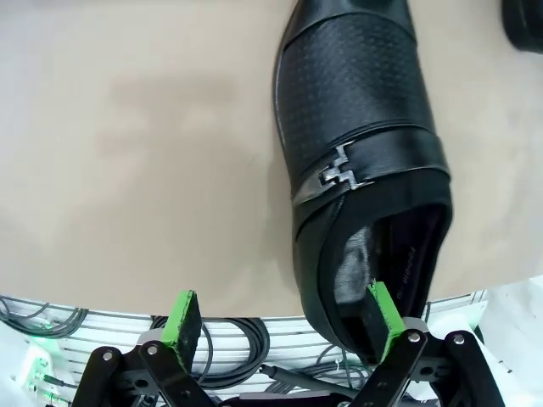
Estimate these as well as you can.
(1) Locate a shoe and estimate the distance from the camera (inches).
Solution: (361,127), 5.7 inches
